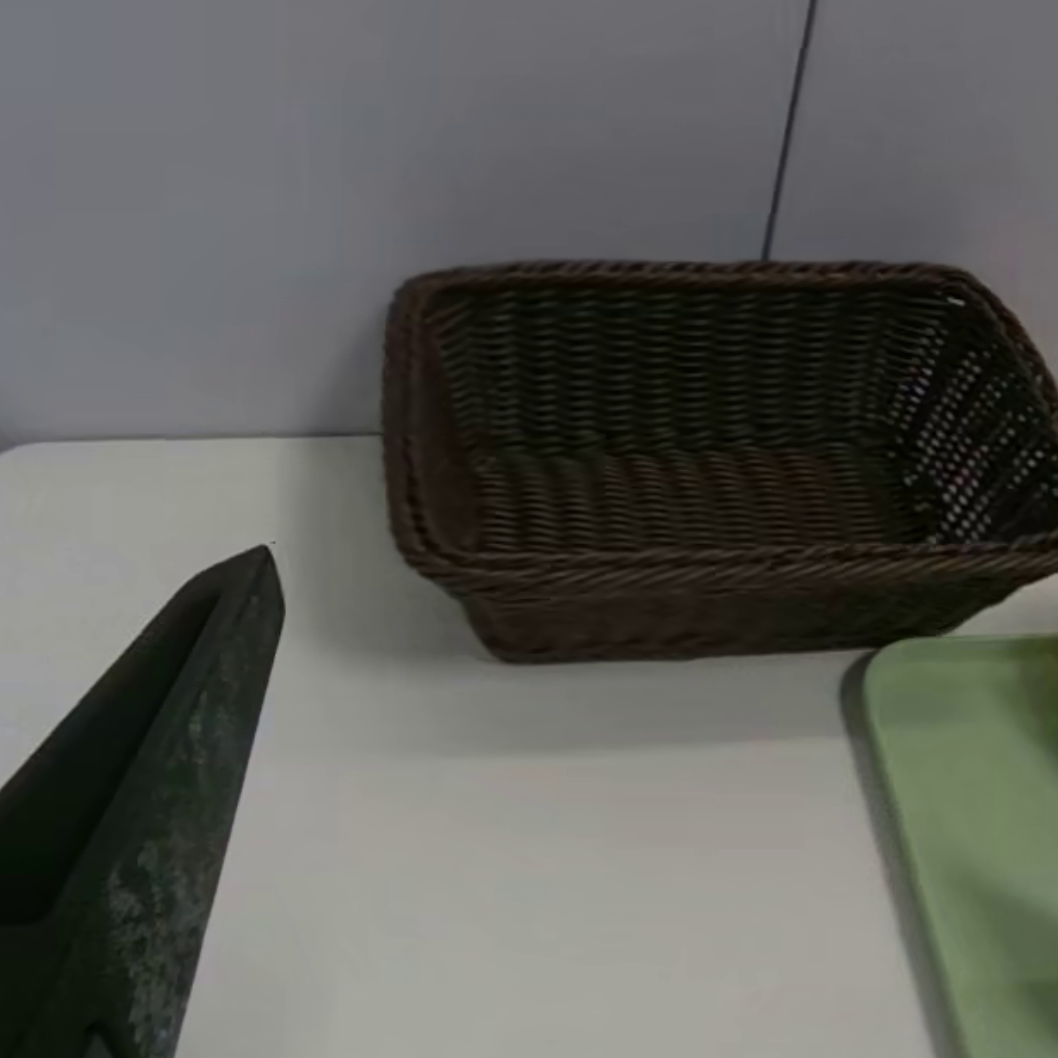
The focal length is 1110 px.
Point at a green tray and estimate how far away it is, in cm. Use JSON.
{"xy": [1038, 824], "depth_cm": 46.8}
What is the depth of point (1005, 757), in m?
0.490
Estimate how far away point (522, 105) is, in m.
0.473
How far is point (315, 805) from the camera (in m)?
0.458
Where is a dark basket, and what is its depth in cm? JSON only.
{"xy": [731, 460], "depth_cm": 59.4}
